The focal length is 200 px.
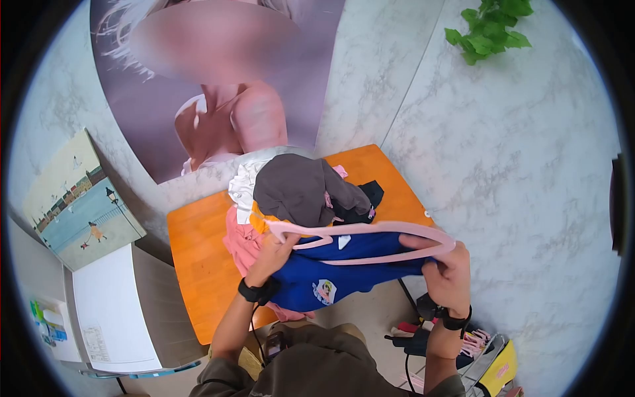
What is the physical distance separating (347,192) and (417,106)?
572mm

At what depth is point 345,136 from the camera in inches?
37.89

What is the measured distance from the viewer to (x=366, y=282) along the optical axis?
0.347m

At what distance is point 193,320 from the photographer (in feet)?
1.826

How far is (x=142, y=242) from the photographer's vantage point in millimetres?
782

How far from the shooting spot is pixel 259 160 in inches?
31.91

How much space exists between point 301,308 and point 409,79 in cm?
103.5

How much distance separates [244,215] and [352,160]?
63.1 centimetres

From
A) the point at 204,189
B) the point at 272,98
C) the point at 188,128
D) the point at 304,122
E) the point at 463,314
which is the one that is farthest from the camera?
the point at 204,189

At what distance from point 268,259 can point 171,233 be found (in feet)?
2.077

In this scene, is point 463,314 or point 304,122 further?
point 304,122

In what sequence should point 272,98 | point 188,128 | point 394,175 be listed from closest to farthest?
1. point 188,128
2. point 272,98
3. point 394,175

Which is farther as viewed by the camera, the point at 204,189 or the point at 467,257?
the point at 204,189

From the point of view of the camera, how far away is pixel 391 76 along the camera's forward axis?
0.724m

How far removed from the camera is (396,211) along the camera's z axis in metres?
0.905

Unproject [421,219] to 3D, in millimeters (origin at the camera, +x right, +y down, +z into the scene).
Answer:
(513, 72, 907)

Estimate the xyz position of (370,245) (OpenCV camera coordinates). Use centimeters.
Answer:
(6.5, 4.9, 23.9)

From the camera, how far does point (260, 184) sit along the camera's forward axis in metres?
0.734

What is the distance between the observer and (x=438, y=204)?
3.065 feet

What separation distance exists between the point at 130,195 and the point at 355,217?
3.133 feet

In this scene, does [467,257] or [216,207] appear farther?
[216,207]

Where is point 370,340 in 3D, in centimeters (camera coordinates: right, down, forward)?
(38.9, 99.4, 121.4)

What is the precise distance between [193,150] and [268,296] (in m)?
0.542
